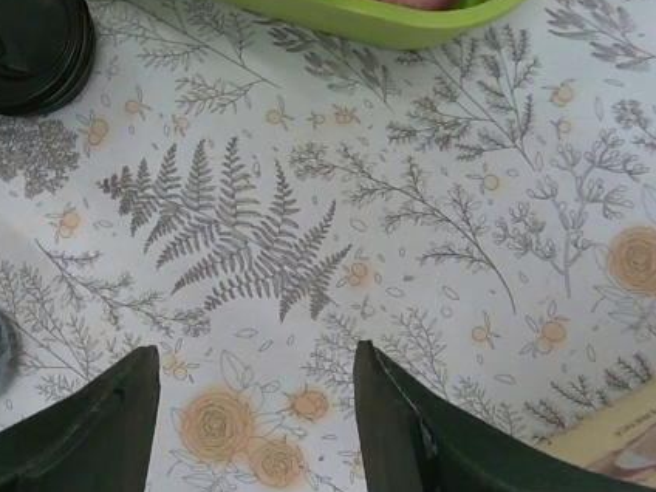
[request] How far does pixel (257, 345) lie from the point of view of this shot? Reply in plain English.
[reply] The depth is 355 mm.
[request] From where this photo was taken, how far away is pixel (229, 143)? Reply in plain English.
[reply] Close to 371 mm.
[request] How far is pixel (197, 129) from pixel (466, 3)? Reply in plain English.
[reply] Approximately 175 mm.
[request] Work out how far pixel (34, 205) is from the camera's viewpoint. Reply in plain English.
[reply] Maybe 360 mm.
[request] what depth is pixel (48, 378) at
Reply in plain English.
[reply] Roughly 347 mm from the viewpoint.
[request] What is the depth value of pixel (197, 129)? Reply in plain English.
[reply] 371 mm from the camera.
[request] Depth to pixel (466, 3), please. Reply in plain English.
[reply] Somewhere near 373 mm.
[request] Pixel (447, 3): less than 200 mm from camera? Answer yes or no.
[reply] No.
